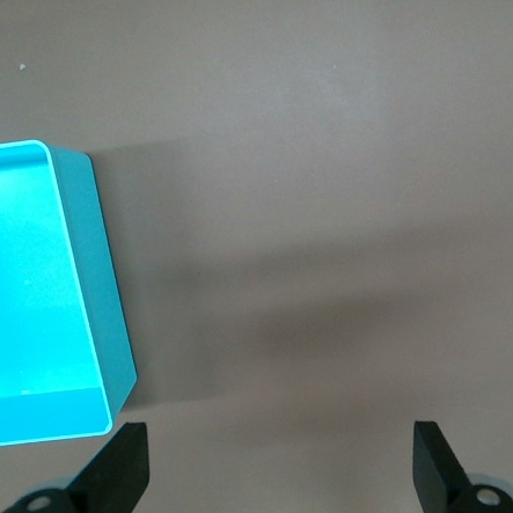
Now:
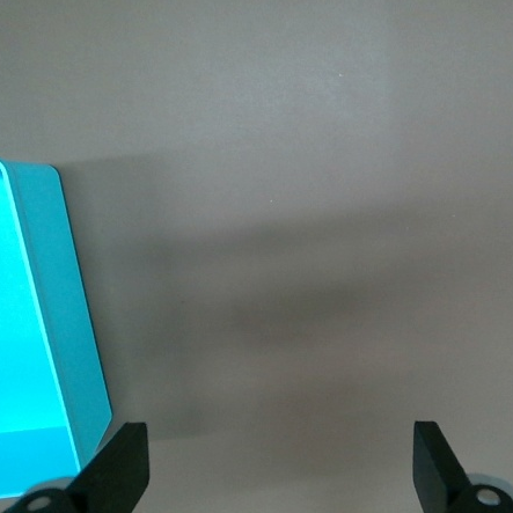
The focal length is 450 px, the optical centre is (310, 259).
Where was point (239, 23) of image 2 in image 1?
[244, 24]
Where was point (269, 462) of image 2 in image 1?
[279, 422]
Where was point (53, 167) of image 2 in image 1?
[87, 154]
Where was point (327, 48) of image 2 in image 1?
[322, 43]
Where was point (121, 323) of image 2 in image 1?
[145, 293]
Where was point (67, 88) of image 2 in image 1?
[98, 86]
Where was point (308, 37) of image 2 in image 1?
[305, 34]
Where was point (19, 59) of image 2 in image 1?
[58, 62]
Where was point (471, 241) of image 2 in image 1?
[459, 214]
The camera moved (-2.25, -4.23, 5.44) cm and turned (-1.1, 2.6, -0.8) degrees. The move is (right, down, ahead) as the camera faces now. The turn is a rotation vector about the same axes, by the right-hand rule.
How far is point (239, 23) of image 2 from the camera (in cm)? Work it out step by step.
In image 1: (244, 24)
Lens distortion: small
With the camera's turn undone = (244, 24) rotated by (1.1, -2.6, 0.8) degrees = (226, 10)
Shift in x = 226 − 239 = -13 px
Pixels from centre = 226 − 310 = -84 px
Depth = (focal length × move right − pixels from centre × move ahead) / shift = (450 × (-2.25) − (-84) × 5.44) / (-13) = (-1012.5 − (-456.96)) / (-13) = -555.54 / (-13) = 42.7 cm
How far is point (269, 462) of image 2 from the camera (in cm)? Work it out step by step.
In image 1: (279, 422)
Lens distortion: small
With the camera's turn undone = (279, 422) rotated by (1.1, -2.6, 0.8) degrees = (256, 412)
Shift in y = 412 − 462 = -50 px
Pixels from centre = 412 − 259 = 153 px
Depth = (focal length × move down − pixels from centre × move ahead) / shift = (450 × (-4.23) − 153 × 5.44) / (-50) = (-1903.5 − 832.32) / (-50) = -2735.82 / (-50) = 54.7 cm
